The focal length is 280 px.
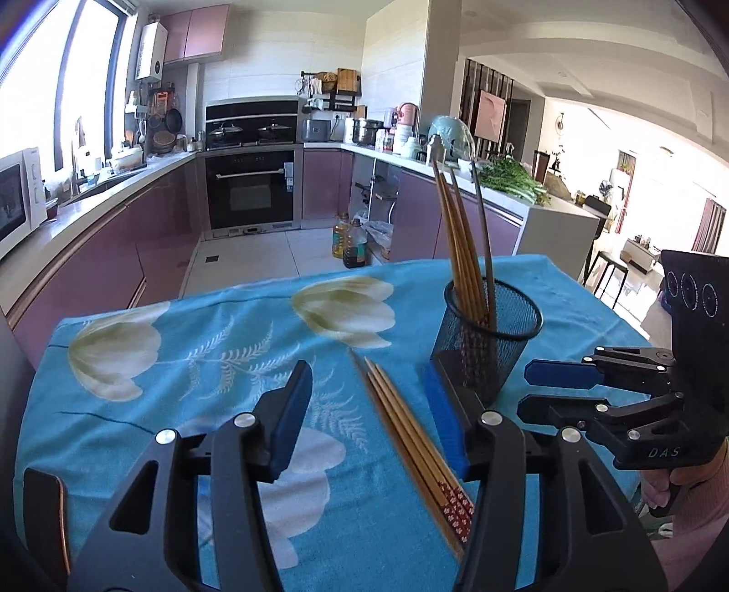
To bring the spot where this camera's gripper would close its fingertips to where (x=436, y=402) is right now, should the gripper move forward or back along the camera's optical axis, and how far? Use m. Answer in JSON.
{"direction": "back", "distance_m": 0.034}

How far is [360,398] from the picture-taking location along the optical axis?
0.778 ft

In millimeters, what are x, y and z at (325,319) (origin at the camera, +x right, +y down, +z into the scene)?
(-47, 29, 317)

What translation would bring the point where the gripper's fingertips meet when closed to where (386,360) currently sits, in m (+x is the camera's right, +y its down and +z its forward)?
(0.019, 0.033, 0.148)

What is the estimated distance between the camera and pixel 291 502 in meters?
0.15

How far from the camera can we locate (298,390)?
96 mm

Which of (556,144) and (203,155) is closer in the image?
(203,155)

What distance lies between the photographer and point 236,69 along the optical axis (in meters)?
1.78

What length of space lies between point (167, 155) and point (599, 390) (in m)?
2.71

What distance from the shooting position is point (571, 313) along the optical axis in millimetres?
379

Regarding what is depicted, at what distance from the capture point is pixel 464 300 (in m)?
0.23

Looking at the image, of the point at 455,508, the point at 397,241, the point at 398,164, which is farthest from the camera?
the point at 397,241

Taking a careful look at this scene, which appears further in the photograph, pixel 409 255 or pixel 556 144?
pixel 556 144

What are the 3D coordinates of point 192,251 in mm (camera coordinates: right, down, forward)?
(-1310, -321, 1786)

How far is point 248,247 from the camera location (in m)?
2.09

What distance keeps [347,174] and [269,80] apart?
1.31 metres

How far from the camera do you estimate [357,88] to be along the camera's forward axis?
2287 millimetres

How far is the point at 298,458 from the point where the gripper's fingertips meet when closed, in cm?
11.5

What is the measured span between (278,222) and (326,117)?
1194 millimetres

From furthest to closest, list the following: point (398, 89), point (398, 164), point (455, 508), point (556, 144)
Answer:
point (556, 144) → point (398, 89) → point (398, 164) → point (455, 508)

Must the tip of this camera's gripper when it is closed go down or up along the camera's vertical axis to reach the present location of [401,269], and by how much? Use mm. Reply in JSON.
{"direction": "up", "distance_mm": 71}

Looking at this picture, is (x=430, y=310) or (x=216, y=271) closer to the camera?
(x=430, y=310)

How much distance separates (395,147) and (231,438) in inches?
77.20

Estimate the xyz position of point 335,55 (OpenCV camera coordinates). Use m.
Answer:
(-0.326, -2.391, 2.044)

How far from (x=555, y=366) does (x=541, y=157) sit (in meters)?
1.23

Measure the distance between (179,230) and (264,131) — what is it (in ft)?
3.68

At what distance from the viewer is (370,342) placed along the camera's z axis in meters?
0.30
